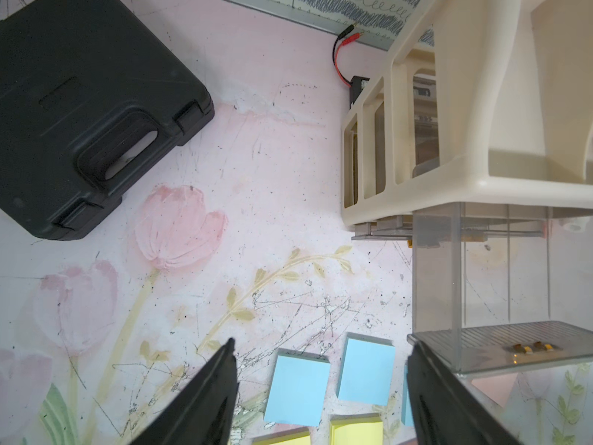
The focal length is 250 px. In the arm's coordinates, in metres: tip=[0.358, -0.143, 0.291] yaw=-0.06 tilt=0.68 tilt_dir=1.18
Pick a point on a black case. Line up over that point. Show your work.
Black case: pixel (79, 82)
Going straight down, the gripper lands at: (276, 288)
Gap right in the image ≈ -0.219 m
Gap up in the image ≈ 0.215 m
Image right, in the arm's axes = (cos(yaw), sin(yaw)) = (cos(-0.06), sin(-0.06)) = (0.998, -0.060)
Image up, in the arm's axes = (-sin(yaw), cos(yaw)) = (0.060, 0.998)
Move = gap right · image right + gap up · image up = -0.219 · (0.998, -0.060) + 0.215 · (0.060, 0.998) = (-0.206, 0.228) m
Goal = tip + move = (0.358, -0.143) + (-0.206, 0.228) = (0.152, 0.085) m
Length of the move = √((-0.206)² + 0.228²) = 0.307 m
Already lined up (within 0.02 m)? 0.307 ≥ 0.02, so no
